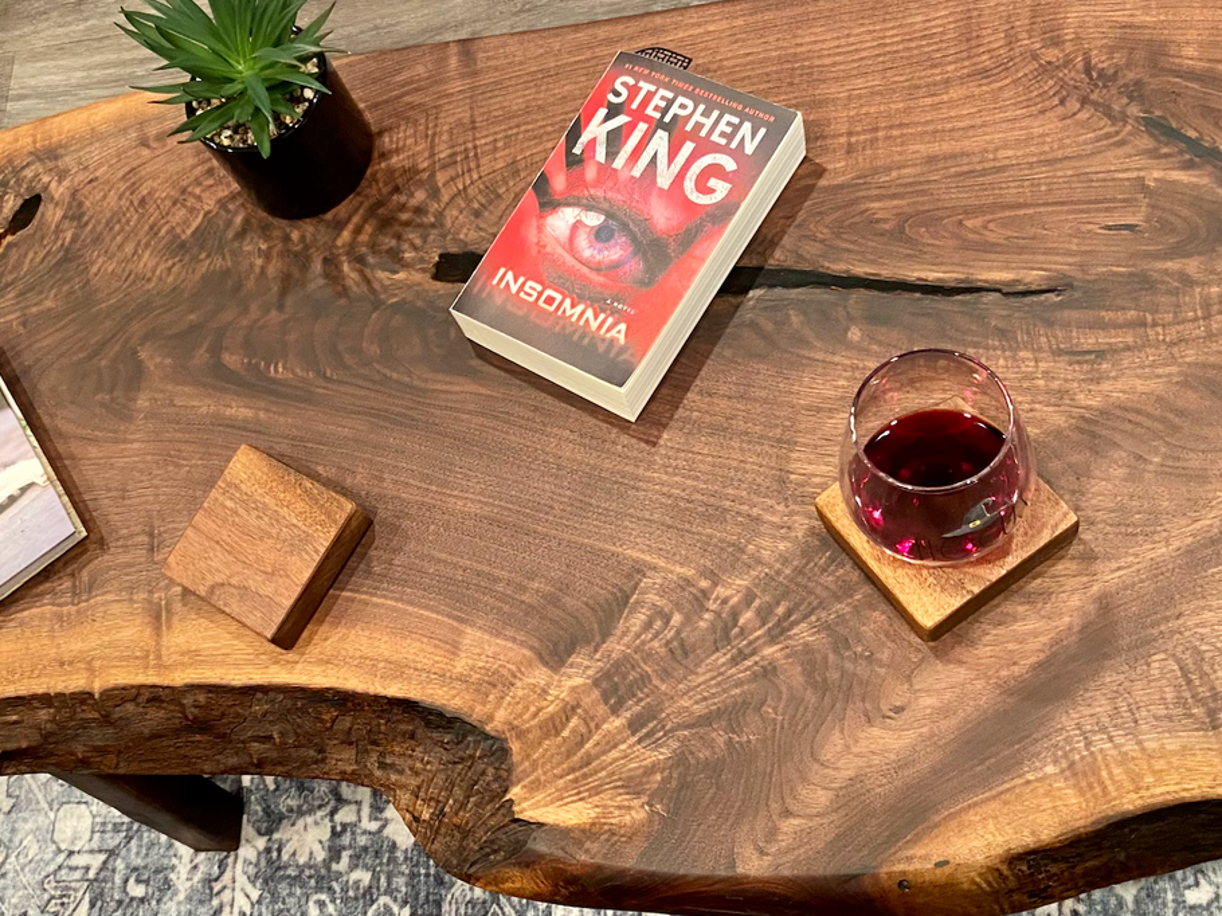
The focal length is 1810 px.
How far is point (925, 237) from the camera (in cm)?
97.0
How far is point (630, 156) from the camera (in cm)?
100.3
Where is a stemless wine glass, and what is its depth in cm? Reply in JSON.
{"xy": [935, 458], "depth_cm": 88.4}
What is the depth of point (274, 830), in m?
1.412
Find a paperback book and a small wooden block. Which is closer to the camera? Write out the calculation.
Paperback book: at (630, 231), depth: about 98.2 cm
Small wooden block: at (955, 580), depth: about 86.9 cm
Depths: 86.9 < 98.2
Closer to the camera: small wooden block
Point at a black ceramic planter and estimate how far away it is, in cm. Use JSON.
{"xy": [306, 155], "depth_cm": 102.9}
